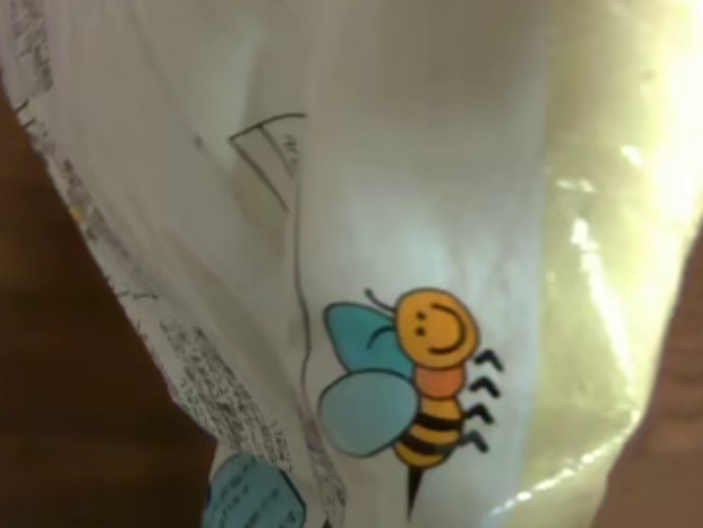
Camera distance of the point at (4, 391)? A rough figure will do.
About 16 cm from the camera.

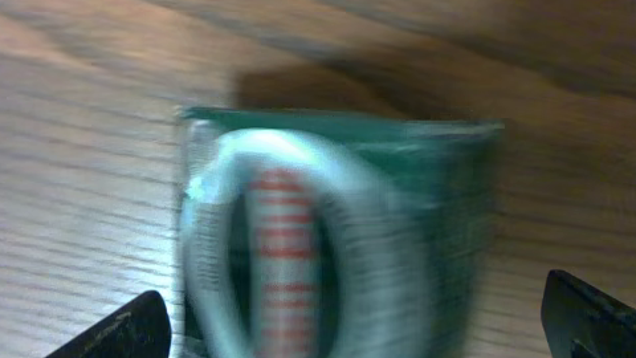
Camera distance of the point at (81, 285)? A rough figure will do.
About 12 cm from the camera.

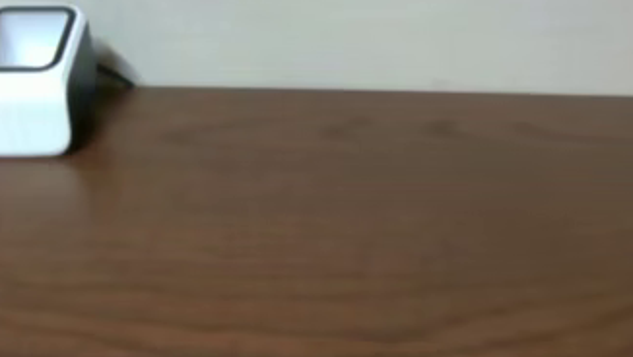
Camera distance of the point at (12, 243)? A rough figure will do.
About 41 cm from the camera.

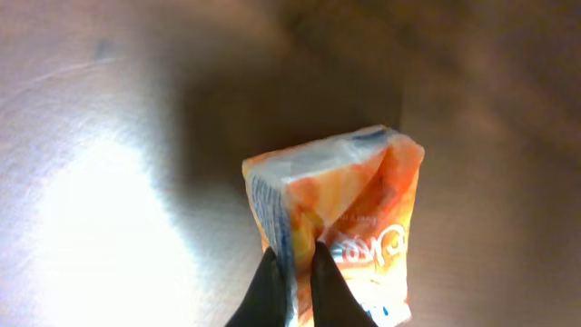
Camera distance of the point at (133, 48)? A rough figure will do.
About 8 cm from the camera.

